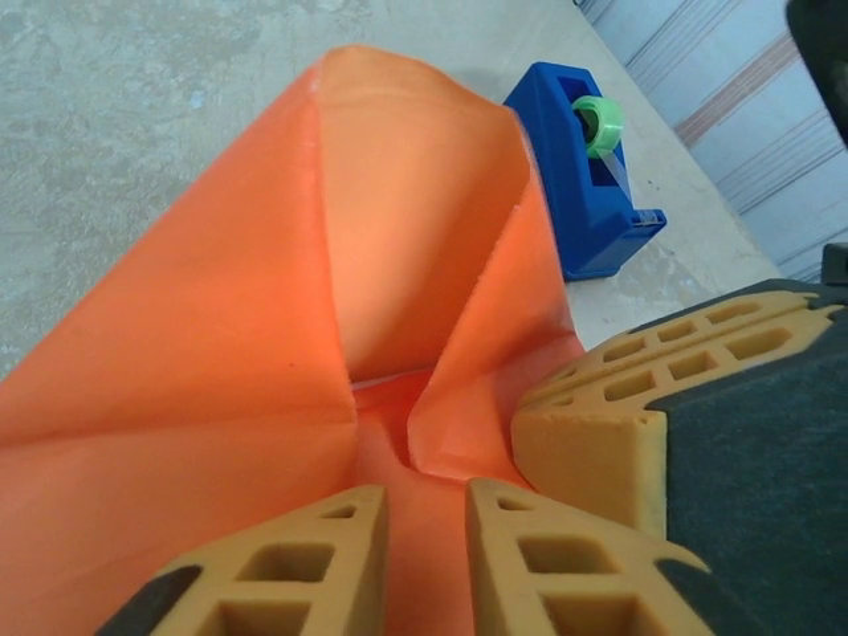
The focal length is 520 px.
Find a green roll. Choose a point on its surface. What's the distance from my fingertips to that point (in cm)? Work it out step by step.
Where the fingertips would meet: at (423, 503), depth ≈ 9.4 cm
Green roll: at (602, 113), depth ≈ 35.9 cm
Ahead = object depth − fingertip depth = 35.9 − 9.4 = 26.5 cm
Right of the fingertips ≈ 12.8 cm
Down from the fingertips ≈ -17.5 cm
Straight-line distance = √(ahead² + right² + down²) = √(26.5² + 12.8² + (-17.5)²) = 34.2 cm
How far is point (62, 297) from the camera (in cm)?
23.4
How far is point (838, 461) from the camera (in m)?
0.079
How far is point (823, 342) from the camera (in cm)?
8.3
